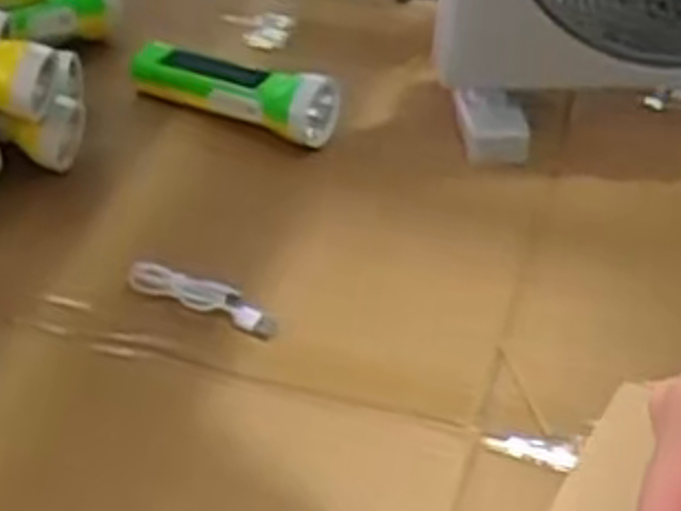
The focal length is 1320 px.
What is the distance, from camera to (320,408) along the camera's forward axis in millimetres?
774

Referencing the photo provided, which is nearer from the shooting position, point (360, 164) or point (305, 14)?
point (360, 164)

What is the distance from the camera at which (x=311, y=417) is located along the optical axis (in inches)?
30.28

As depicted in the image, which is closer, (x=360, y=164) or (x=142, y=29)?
(x=360, y=164)

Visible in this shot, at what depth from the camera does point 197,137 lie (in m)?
0.989

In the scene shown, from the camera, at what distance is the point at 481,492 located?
0.736 m

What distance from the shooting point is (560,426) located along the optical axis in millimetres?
773

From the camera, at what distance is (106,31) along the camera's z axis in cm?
106.0

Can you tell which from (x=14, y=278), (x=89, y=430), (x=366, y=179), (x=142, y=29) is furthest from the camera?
(x=142, y=29)

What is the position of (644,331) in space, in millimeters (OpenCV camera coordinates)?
(191, 48, 841)

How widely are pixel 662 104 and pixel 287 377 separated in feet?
1.391

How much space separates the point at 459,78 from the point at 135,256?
28.4cm

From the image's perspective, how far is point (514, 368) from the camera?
2.636ft

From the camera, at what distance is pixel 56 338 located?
0.812m

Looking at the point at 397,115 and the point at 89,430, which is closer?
the point at 89,430

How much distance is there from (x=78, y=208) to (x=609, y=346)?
14.75 inches

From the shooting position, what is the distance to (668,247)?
0.909m

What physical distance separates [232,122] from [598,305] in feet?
1.015

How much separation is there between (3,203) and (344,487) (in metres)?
0.342

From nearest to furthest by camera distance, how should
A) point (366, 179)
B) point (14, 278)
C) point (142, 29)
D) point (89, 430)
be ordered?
point (89, 430) < point (14, 278) < point (366, 179) < point (142, 29)

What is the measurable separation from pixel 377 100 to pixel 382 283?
8.37 inches

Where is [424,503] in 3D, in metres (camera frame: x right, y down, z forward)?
(0.046, 0.136, 0.730)

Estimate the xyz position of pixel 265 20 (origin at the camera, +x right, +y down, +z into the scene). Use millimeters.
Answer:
(-63, -198, 1112)
